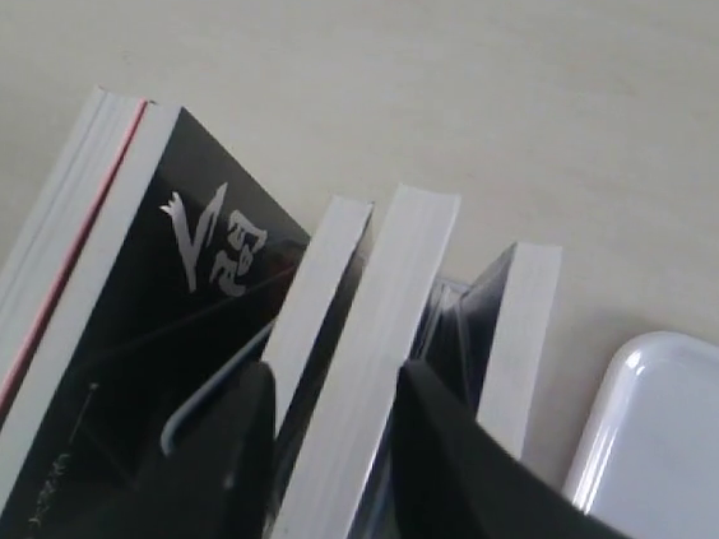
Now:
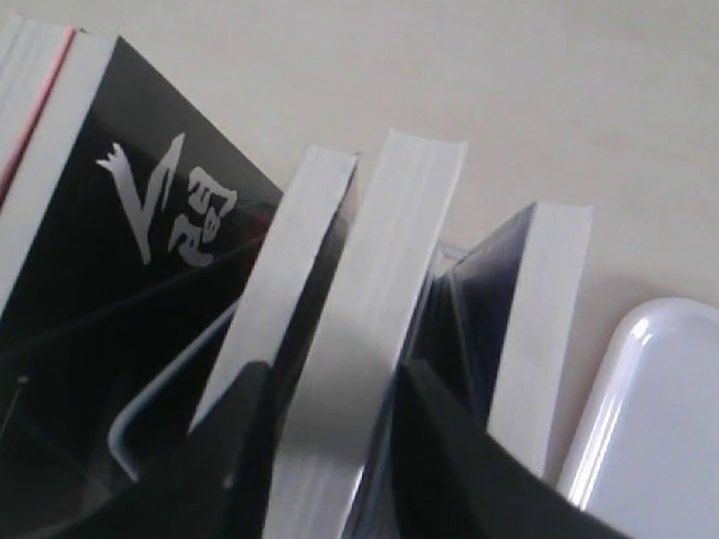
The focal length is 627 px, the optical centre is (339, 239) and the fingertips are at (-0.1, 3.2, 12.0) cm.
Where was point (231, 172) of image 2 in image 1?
[263, 215]
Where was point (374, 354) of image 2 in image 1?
[382, 372]
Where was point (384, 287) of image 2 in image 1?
[391, 316]
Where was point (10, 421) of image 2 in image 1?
[82, 420]
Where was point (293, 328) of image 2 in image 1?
[316, 351]
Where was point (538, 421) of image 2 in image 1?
[515, 430]
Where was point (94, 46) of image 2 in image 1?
[162, 115]
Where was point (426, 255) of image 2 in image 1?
[426, 288]
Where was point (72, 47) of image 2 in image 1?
[143, 116]
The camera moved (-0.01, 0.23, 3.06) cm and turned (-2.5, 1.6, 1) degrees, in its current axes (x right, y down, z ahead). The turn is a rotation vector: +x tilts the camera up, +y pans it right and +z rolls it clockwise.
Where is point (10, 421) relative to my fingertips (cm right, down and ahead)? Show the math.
In image 1: (82, 420)
Lens distortion: small
Corrected for the turn = (82, 420) rotated by (2.5, -1.6, -1) degrees = (67, 397)
Parallax in x = 67 − 10 = 57 px
Pixels from centre = 67 − 339 = -272 px
Depth = (focal length × move right − pixels from centre × move ahead) ÷ parallax = (627 × (-0.01) − (-272) × 3.06) ÷ 57 = (-6.27 − (-832.32)) ÷ 57 = 826.05 ÷ 57 = 14.5 cm
Right of the camera ≈ -7.5 cm
Down from the camera ≈ 4.1 cm
Offset = (right, down, depth) − fingertips = (-7.5, 4.1, 14.5) − (-0.1, 3.2, 12.0) = (-7.4, 0.9, 2.5) cm
Between the fingers? no
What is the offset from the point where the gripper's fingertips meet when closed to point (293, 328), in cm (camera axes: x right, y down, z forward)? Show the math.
In image 1: (316, 351)
Lens distortion: small
Corrected for the turn = (316, 351) rotated by (2.5, -1.6, -1) degrees = (300, 324)
Parallax in x = 300 − 293 = 7 px, too small to triangulate
Depth ≈ 13.0 cm
Right of the camera = (x − centre x) × depth ÷ focal length = (293 − 339) × 13.0 ÷ 627 = -1.0 cm
Down from the camera = (y − centre y) × depth ÷ focal length = (328 − 239) × 13.0 ÷ 627 = 1.8 cm
Offset = (right, down, depth) − fingertips = (-1.0, 1.8, 13.0) − (-0.1, 3.2, 12.0) = (-0.9, -1.4, 1.0) cm
Between the fingers? maybe
